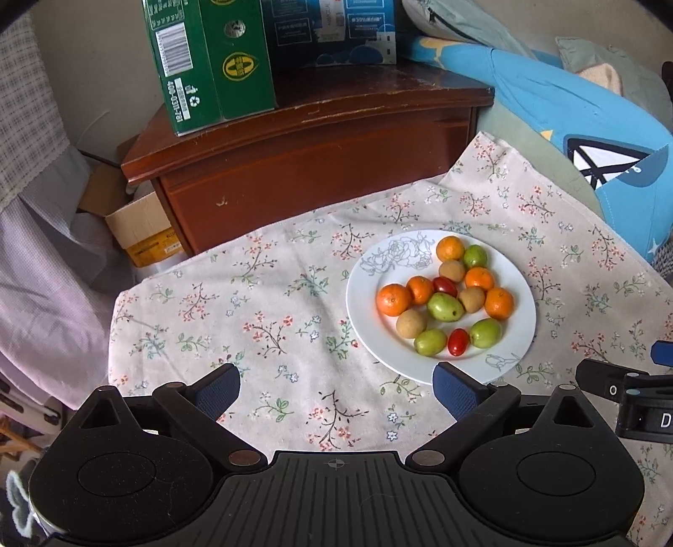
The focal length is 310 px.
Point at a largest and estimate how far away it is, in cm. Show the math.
Position in the image: (393, 300)
Endpoints: (375, 300), (413, 300)
Size in the image = 413 - 375 = 38 px
True size: about 3.7 cm
Distance = focal length * true size / size in the image = 310 * 3.7 / 38 = 30.2 cm
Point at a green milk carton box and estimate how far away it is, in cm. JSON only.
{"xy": [210, 63], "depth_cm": 23.1}
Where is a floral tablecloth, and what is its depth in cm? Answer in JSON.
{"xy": [261, 294], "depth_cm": 35.2}
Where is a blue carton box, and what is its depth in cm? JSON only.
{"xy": [332, 30], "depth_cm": 41.8}
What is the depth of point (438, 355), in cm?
27.9
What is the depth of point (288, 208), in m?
0.409
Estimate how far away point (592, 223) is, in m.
0.275
